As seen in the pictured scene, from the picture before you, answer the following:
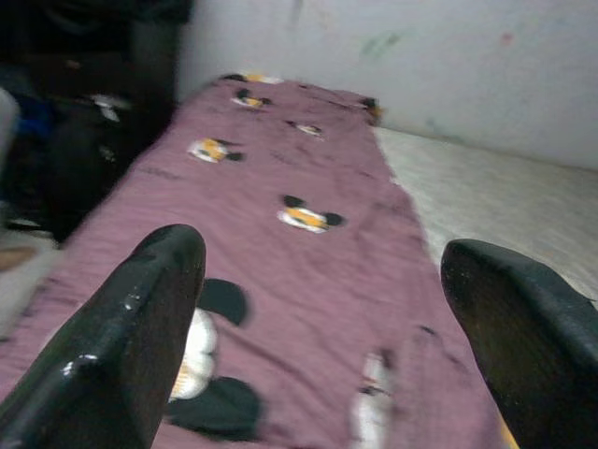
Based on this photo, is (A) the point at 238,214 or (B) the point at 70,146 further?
(B) the point at 70,146

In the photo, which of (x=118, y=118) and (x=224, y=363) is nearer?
(x=224, y=363)

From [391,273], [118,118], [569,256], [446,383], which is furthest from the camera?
[118,118]

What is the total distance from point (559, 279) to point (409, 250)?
0.651 m

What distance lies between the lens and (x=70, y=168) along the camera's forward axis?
96.4 cm

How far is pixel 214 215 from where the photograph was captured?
692 mm

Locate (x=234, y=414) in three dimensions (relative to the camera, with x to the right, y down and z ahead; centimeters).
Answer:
(-6.7, 18.9, 37.9)

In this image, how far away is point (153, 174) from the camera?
0.782 meters

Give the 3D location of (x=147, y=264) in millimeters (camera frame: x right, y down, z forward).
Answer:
(-30, 7, 72)

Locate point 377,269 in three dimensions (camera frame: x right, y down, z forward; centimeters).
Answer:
(12.5, 7.5, 64.0)

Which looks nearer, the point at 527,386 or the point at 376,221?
the point at 527,386

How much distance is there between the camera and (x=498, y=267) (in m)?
0.078

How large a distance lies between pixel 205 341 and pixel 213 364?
0.111 feet

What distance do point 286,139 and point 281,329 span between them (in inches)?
25.84

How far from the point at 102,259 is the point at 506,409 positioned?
1.872 feet

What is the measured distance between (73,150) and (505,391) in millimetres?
1087

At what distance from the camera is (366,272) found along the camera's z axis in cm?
63.2

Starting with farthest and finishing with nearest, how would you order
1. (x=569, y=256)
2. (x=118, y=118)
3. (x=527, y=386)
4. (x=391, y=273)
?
(x=118, y=118) → (x=569, y=256) → (x=391, y=273) → (x=527, y=386)

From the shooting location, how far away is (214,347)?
44.7 cm

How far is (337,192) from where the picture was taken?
858 millimetres

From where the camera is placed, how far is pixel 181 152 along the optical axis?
88.0 cm

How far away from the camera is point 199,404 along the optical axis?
383mm

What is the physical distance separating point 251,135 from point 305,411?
2.536ft
